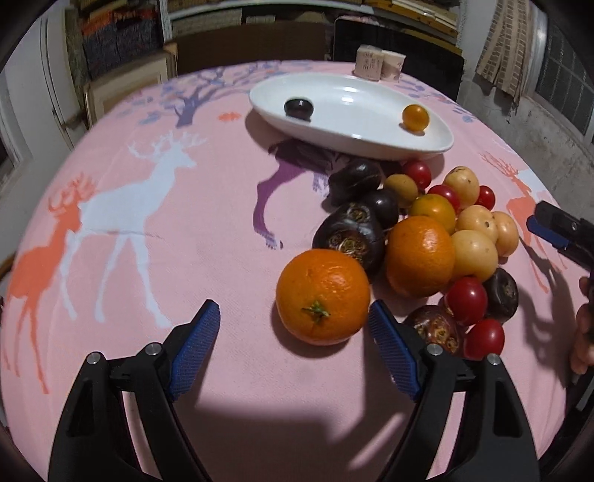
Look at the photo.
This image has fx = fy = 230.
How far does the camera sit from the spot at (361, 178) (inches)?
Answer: 5.6 in from the camera.
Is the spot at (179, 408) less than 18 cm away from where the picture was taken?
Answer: yep
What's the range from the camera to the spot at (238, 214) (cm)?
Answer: Somewhere near 16.1 cm.
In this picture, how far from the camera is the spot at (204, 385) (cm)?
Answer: Around 9.4 cm.
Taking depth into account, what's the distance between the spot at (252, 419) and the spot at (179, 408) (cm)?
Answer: I'd say 3.9 cm.
